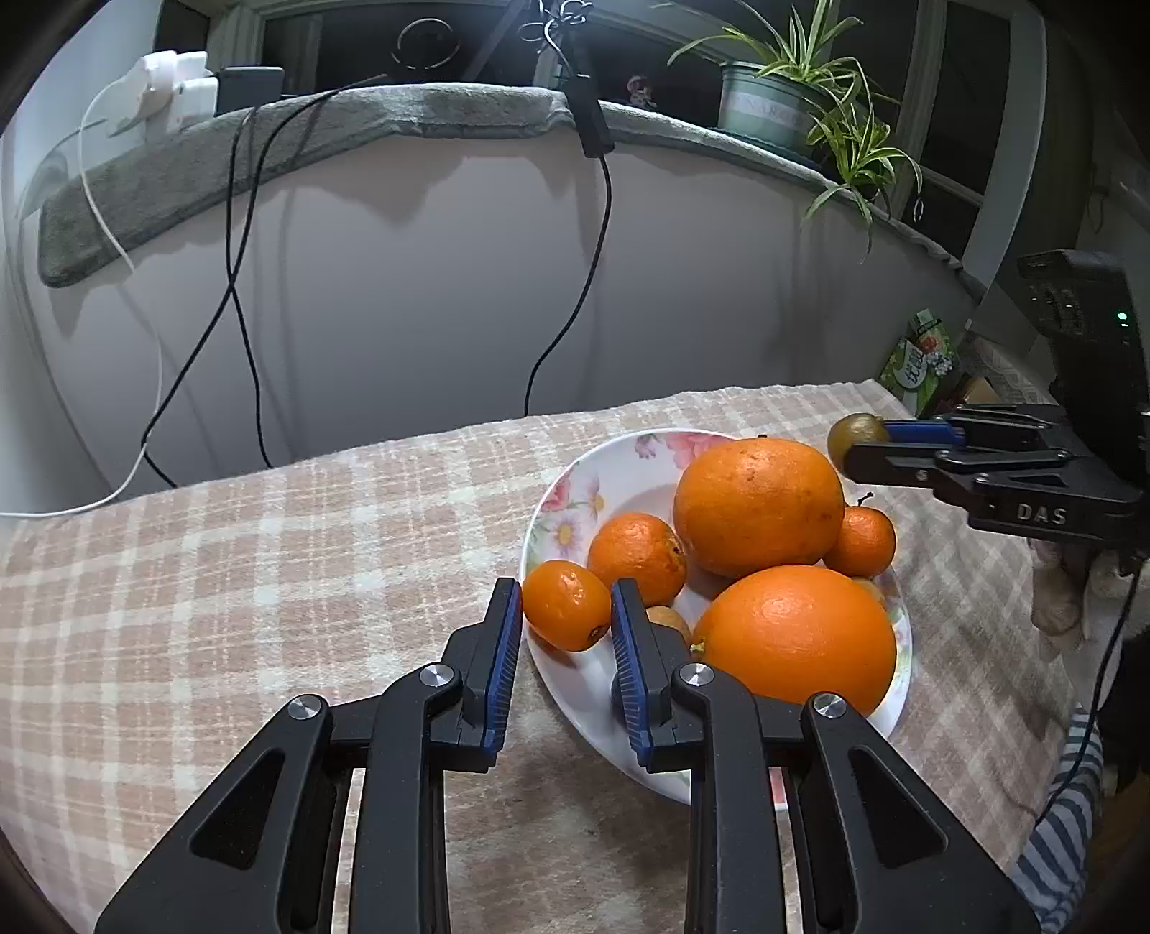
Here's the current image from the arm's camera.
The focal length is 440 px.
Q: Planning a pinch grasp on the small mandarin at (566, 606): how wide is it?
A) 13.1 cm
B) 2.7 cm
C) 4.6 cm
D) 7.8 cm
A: B
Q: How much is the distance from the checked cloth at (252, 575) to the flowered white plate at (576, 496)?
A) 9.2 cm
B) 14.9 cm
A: B
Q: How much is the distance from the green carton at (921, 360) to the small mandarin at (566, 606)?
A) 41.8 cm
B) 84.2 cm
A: B
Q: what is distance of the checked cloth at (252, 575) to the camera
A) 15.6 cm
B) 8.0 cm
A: A
